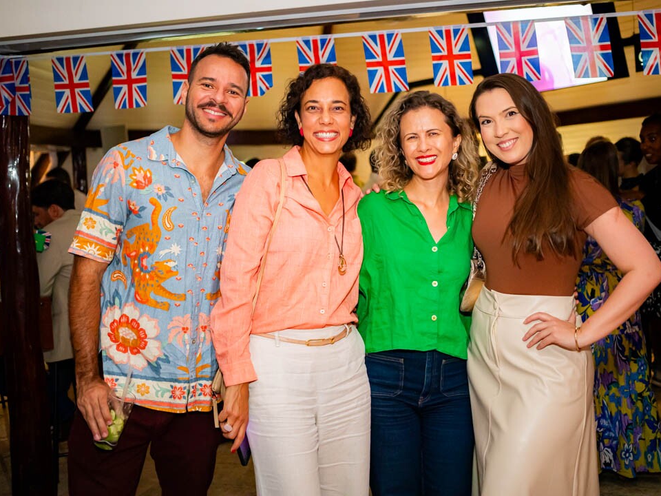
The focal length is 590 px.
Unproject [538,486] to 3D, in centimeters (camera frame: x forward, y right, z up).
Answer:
(200, 72, -82)

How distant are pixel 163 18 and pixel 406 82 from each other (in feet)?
4.33

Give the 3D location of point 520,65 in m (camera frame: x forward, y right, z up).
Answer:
(3.09, 1.01, 0.97)

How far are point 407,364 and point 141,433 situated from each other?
103cm

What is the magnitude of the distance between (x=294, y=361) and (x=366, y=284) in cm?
48

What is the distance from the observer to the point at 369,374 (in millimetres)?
2278

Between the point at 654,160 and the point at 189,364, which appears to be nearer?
the point at 189,364

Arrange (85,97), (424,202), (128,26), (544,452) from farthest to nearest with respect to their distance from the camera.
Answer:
(85,97) → (128,26) → (424,202) → (544,452)

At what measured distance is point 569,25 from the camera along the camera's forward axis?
3.09m

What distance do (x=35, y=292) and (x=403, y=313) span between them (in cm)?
248

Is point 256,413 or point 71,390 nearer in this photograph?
point 256,413

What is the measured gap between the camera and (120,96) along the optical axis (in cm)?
340

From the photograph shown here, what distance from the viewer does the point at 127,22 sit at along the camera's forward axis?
2875 millimetres

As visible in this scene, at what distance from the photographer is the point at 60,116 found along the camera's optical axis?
250 inches

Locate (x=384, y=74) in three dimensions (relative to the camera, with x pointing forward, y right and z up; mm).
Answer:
(3235, 299, 958)

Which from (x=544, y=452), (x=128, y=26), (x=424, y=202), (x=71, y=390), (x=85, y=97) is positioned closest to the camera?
(x=544, y=452)

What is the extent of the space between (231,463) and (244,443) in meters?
2.36

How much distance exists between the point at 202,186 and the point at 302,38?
52.4 inches

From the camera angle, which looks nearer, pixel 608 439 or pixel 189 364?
pixel 189 364

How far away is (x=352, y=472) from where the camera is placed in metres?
2.11

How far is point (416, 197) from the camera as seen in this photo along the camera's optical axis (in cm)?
242

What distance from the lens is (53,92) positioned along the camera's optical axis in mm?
5521

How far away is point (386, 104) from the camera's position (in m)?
7.46
